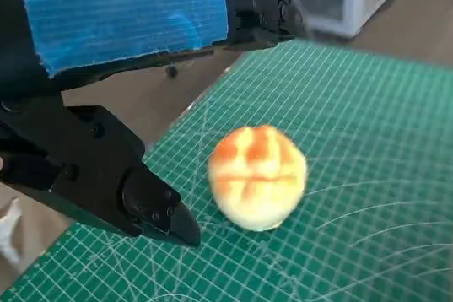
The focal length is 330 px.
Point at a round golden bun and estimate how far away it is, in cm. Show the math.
Pixel: (257, 175)
Opposite edges: (220, 140), (292, 212)
Apparent size = √((292 − 220)² + (212 − 140)²) = 102 px
Real size ≈ 7.6 cm
Distance from the camera = focal length × real size / apparent size = 330 × 7.6 / 102 = 24.6 cm
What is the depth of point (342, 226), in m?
0.239
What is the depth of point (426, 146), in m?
0.281
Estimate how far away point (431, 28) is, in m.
1.465
